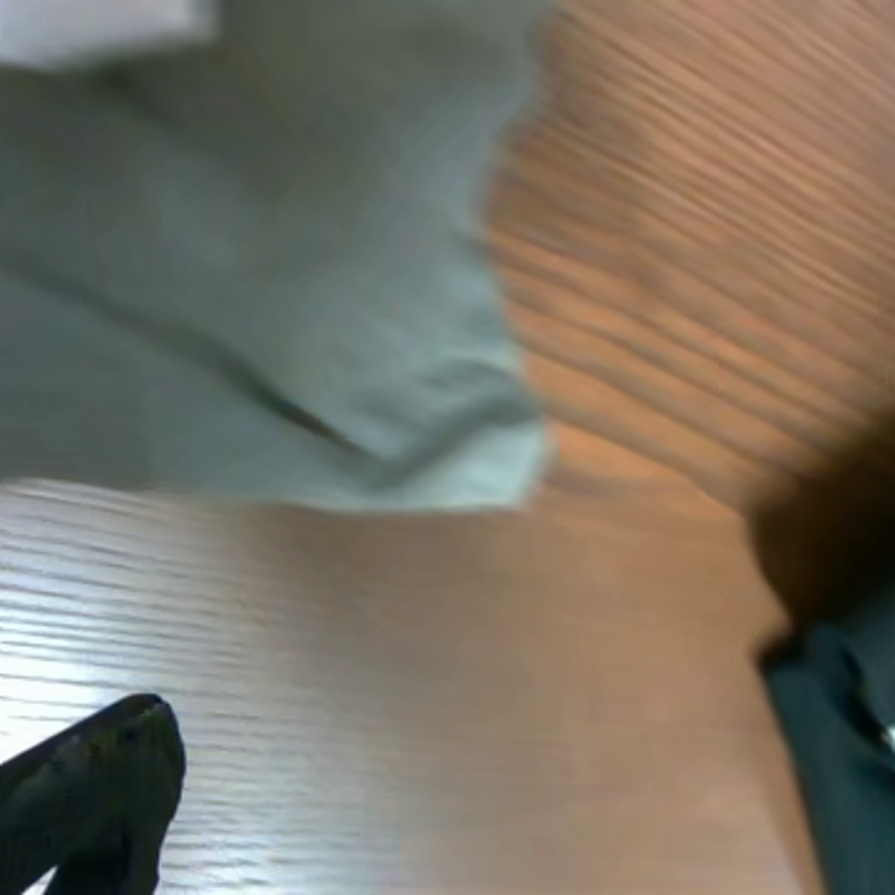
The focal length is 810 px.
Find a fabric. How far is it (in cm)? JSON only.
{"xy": [130, 277], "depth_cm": 12.3}
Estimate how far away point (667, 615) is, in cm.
28.1
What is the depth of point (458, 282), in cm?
17.6
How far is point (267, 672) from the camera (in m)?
0.221
